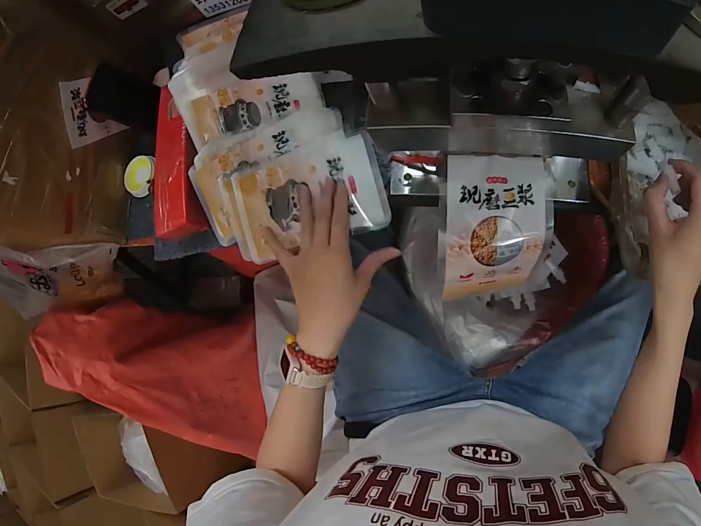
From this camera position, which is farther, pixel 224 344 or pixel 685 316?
pixel 224 344

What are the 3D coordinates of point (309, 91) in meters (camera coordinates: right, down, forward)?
(-0.055, -0.198, 0.390)

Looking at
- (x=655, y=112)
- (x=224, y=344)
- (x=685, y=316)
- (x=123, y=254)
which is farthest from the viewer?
(x=123, y=254)

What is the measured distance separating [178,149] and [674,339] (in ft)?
1.90

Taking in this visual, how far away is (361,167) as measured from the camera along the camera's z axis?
0.39 metres

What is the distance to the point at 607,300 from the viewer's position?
452 mm

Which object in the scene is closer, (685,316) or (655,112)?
(685,316)

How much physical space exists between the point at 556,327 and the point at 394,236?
311mm

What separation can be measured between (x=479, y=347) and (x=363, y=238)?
261mm

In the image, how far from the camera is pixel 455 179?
1.070 ft

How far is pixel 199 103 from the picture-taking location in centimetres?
39.0

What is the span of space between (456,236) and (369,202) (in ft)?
0.35

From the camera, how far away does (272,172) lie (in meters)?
0.41

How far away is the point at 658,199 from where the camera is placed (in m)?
0.22

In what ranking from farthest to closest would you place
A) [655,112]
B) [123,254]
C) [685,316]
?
[123,254] > [655,112] > [685,316]

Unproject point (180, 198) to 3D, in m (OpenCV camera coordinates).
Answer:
(-0.212, -0.078, 0.408)

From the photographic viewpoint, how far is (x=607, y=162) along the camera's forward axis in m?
0.32

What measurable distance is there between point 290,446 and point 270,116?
0.37 m

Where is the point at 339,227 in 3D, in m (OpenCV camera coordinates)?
(-0.011, -0.036, 0.371)

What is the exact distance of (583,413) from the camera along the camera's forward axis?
40.2 centimetres

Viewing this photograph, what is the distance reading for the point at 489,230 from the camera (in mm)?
315

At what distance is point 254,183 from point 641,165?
0.43 metres
